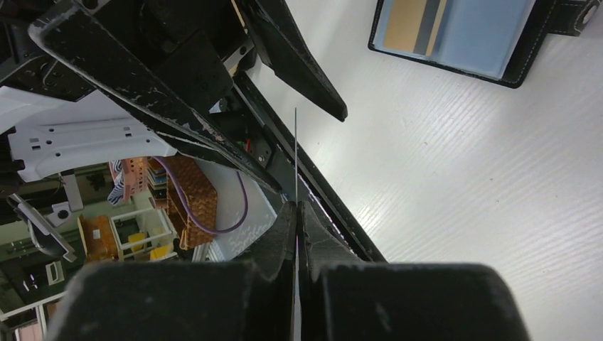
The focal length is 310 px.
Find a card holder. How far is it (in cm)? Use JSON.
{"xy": [473, 38], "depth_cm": 25.1}
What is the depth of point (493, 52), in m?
0.24
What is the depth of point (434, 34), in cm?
27.6
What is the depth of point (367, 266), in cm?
3.4
